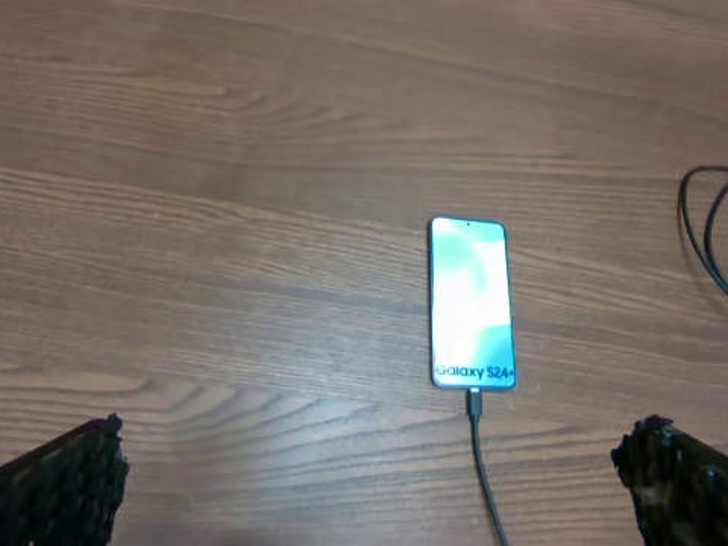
The phone near (473,361) is roughly 75 millimetres across.
Measured end to end, the phone near (473,361) is approximately 157 millimetres.
Seen from the camera, the phone near (473,361) lies at a depth of 431 millimetres.
